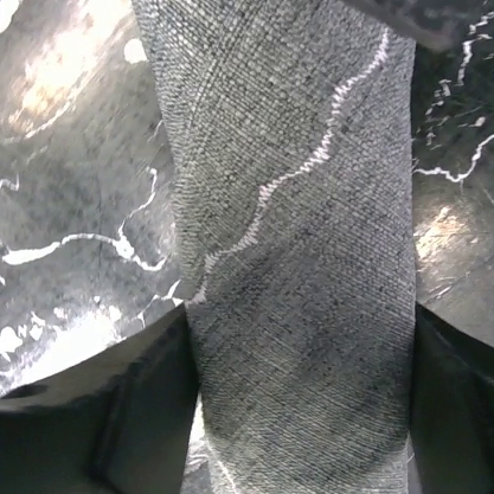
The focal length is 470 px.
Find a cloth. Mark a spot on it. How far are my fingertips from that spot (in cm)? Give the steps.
Where the fingertips would meet: pixel (297, 303), depth ≈ 14.9 cm
Cloth: pixel (283, 84), depth ≈ 9.2 cm
Ahead = object depth − fingertip depth = 9.2 − 14.9 = -5.7 cm
Right of the fingertips ≈ -0.2 cm
Down from the fingertips ≈ -5.1 cm
Straight-line distance = √(ahead² + right² + down²) = √((-5.7)² + (-0.2)² + (-5.1)²) = 7.7 cm
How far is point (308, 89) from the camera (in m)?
0.09
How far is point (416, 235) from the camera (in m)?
0.14
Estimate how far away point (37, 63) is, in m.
0.12
